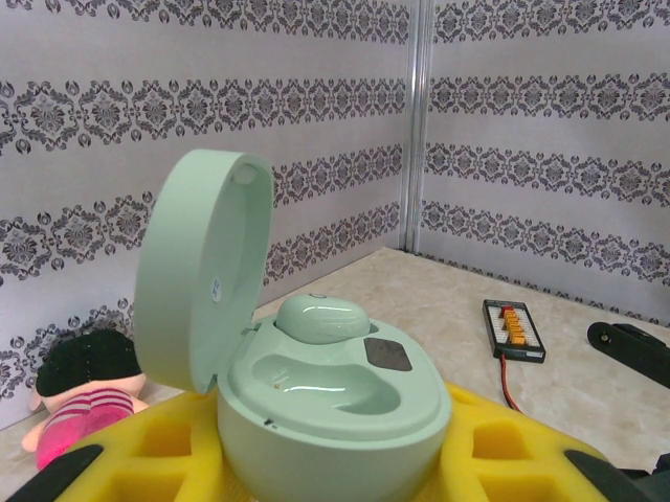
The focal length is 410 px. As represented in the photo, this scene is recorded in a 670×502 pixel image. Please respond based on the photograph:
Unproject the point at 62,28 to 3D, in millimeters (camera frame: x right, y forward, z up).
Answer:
(-279, 427, 237)

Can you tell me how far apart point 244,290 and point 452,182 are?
2.900ft

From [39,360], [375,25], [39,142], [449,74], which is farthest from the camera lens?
[449,74]

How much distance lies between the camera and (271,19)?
1.991 ft

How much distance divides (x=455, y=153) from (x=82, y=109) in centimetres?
70.1

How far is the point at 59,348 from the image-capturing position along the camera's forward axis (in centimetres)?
47.0

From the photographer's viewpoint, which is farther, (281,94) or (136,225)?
(281,94)

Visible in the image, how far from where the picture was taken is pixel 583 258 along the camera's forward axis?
0.77 metres

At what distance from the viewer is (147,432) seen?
6.7cm

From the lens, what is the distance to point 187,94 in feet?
1.78

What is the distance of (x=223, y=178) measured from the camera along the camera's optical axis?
2.33 inches

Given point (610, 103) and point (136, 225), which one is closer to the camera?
point (136, 225)

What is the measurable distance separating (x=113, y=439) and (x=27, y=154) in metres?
0.48

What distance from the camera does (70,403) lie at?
16.40 inches

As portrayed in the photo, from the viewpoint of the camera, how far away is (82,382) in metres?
0.44

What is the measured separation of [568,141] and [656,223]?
0.20 metres

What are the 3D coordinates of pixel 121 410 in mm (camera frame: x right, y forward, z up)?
(-214, 424, -162)
